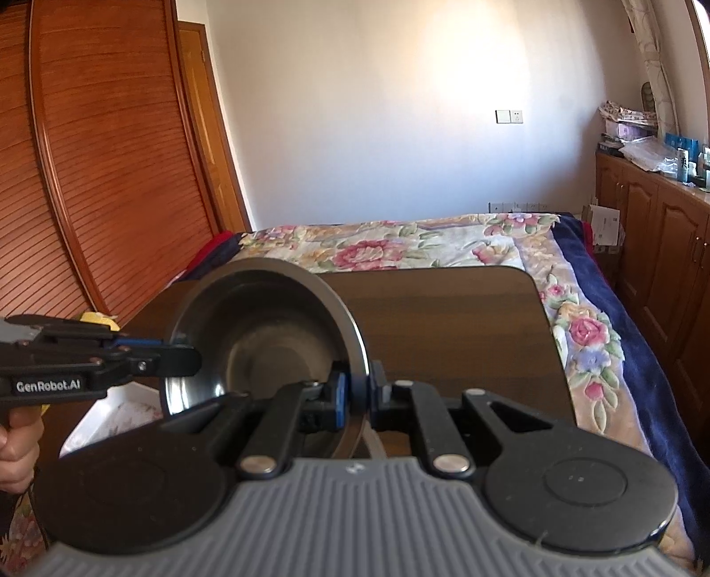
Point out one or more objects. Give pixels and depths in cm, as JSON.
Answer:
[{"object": "white container", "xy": [111, 413], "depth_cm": 28.8}, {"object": "steel bowl", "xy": [266, 346], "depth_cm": 18.2}, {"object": "floral quilt", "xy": [400, 253], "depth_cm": 116.8}, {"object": "brown table", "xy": [444, 320], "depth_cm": 36.2}]

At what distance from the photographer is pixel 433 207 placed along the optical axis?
204.3 centimetres

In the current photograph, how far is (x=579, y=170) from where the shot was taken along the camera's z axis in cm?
161.6

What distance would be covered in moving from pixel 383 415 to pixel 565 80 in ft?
7.188

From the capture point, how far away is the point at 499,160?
1.766 meters

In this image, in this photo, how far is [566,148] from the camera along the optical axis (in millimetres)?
1580

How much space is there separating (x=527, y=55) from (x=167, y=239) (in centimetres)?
212.0

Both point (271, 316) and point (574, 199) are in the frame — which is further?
point (574, 199)

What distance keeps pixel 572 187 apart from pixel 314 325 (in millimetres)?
2161

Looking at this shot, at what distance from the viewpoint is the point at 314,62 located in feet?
5.665

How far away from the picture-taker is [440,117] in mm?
1738

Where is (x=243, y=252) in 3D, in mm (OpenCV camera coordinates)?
(-488, -171, 1356)

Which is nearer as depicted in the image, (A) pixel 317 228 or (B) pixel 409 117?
(A) pixel 317 228

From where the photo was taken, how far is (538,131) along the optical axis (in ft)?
5.229

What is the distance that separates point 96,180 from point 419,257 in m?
1.151

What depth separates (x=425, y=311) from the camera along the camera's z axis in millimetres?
384

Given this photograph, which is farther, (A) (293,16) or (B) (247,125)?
(B) (247,125)

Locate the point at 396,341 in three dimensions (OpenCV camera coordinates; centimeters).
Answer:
(4.1, 5.3, 34.9)
